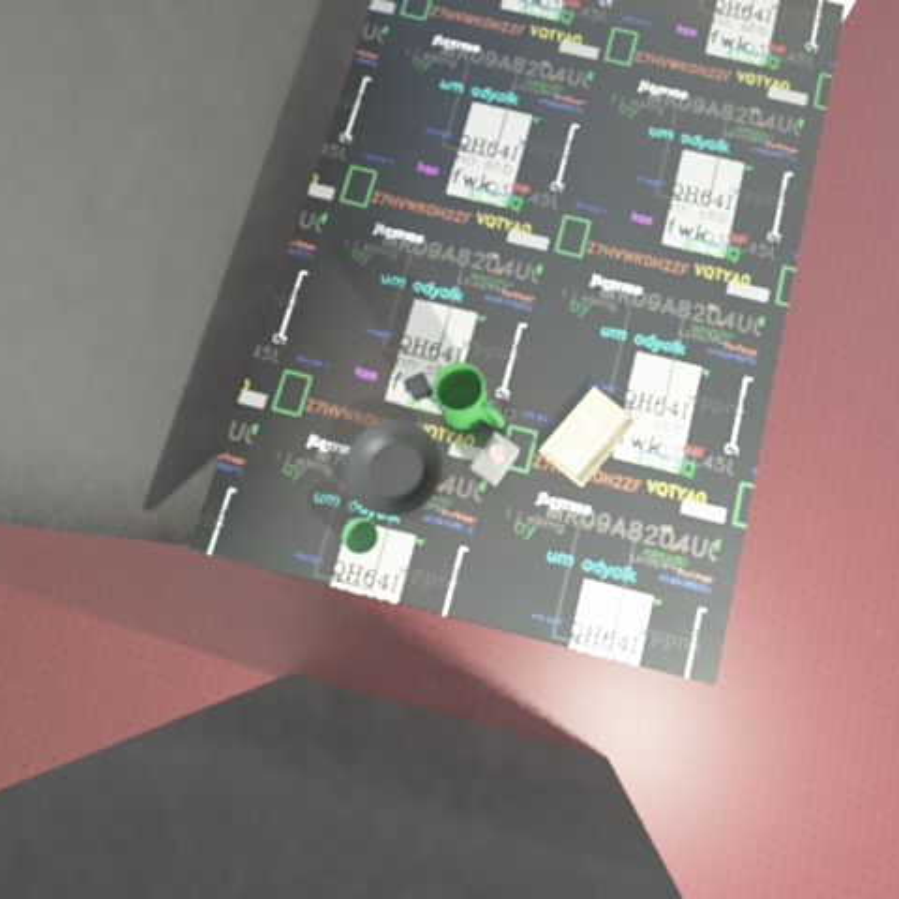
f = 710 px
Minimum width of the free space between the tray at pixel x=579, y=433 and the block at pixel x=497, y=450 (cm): 3
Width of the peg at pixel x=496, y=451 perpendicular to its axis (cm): 2
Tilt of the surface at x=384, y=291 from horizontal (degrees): 0
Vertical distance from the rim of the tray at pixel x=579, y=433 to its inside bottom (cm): 1
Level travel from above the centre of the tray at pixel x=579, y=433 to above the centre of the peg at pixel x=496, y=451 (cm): 14
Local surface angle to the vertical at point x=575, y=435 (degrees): 90
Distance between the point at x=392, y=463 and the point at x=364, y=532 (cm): 11
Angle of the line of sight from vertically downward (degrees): 12
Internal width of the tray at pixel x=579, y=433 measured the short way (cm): 8
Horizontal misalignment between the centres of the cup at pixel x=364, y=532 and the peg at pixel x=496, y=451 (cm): 22
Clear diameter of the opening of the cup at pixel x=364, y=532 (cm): 5
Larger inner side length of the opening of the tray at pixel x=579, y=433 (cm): 12
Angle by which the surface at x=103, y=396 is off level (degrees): 90
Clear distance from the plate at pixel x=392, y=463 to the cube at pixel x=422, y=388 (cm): 3
